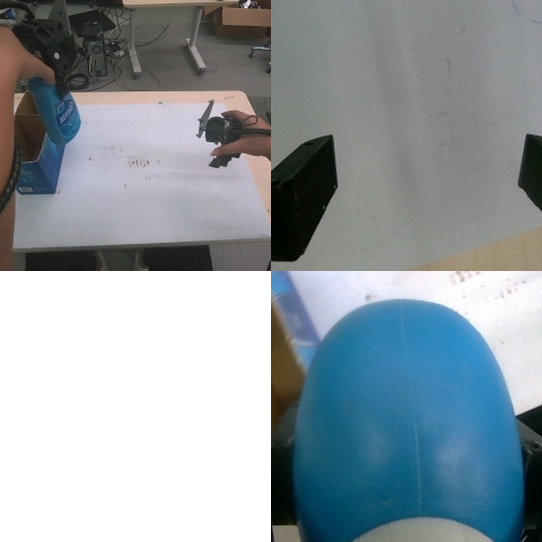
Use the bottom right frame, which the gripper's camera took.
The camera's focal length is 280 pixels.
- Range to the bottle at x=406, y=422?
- approx. 67 mm
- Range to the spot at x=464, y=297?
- approx. 394 mm
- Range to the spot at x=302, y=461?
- approx. 71 mm
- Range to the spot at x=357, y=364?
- approx. 73 mm
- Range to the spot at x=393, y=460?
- approx. 64 mm
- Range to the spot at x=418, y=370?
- approx. 73 mm
